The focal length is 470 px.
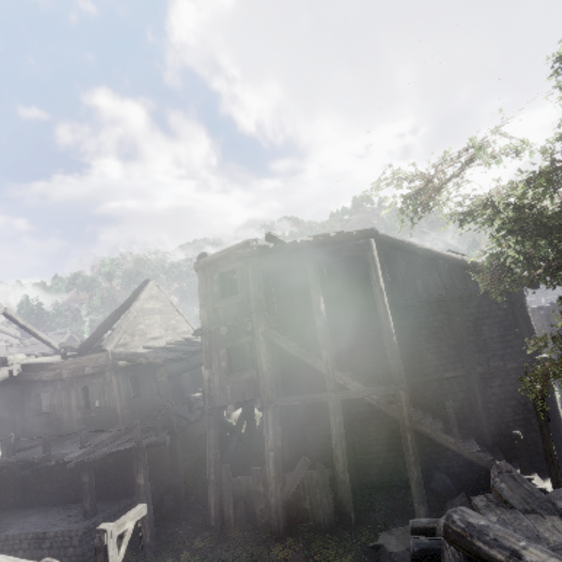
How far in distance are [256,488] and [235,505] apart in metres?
1.05

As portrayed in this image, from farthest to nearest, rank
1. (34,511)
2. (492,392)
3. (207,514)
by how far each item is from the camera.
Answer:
(34,511) > (207,514) > (492,392)

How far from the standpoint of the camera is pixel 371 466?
1813 centimetres

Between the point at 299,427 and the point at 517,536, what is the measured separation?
1460cm

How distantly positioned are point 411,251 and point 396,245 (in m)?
0.62

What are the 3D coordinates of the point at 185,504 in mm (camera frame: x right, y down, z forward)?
(-3579, 8535, 19067)

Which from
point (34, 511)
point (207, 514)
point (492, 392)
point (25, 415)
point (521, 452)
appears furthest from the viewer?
point (25, 415)

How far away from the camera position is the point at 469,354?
17.4 m

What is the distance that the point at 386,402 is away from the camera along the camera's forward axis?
16082mm

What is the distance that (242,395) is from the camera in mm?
17519

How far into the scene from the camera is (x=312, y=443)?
1872cm

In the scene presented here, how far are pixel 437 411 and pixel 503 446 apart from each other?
8.25ft

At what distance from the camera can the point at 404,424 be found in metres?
15.8

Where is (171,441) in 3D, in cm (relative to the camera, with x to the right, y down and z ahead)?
(-421, 624, 1919)

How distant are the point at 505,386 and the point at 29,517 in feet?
60.5

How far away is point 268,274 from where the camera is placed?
19.4 meters

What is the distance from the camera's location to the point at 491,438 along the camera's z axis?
55.8 feet

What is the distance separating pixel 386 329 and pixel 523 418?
6.12 metres

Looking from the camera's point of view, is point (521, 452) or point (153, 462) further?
point (153, 462)

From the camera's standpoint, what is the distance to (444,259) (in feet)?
59.1

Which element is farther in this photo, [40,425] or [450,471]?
[40,425]

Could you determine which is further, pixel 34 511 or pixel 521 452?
pixel 34 511

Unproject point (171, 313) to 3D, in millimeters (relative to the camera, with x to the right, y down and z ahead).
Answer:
(-5824, 1720, 25781)
